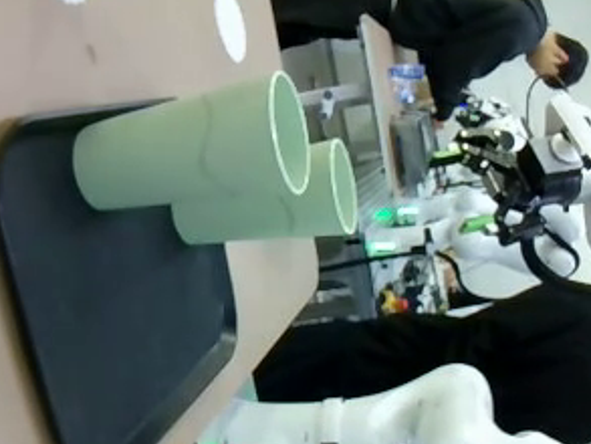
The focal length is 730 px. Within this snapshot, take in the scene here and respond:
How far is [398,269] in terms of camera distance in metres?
2.520

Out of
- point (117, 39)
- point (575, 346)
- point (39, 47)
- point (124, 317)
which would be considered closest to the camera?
point (39, 47)

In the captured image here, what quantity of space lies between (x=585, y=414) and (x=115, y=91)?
41.96 inches

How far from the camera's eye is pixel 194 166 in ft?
1.611

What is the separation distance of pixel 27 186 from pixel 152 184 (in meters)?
0.088

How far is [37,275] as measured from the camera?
465mm

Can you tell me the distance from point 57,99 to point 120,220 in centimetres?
11.4

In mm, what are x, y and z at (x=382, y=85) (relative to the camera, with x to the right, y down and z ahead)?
(275, -438, 2321)

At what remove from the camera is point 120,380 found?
21.49 inches

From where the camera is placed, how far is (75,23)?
0.557m

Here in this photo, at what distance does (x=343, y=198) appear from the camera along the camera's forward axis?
69.1 centimetres

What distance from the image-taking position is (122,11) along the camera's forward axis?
24.97 inches

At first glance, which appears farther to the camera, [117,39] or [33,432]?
[117,39]

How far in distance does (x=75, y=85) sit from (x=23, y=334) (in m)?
0.204

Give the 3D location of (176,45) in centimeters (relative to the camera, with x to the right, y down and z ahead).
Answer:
(-12.3, -18.4, 74.6)

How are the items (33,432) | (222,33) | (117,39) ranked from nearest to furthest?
(33,432)
(117,39)
(222,33)

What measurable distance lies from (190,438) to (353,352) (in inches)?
30.71

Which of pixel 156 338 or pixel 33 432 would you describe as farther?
pixel 156 338

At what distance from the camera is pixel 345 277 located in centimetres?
244.0

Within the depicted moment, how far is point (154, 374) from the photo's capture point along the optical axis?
60.2 cm

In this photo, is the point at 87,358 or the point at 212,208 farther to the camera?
the point at 212,208

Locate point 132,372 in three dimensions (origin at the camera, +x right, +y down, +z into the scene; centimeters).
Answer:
(-13.0, 11.8, 56.5)

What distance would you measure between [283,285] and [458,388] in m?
0.275
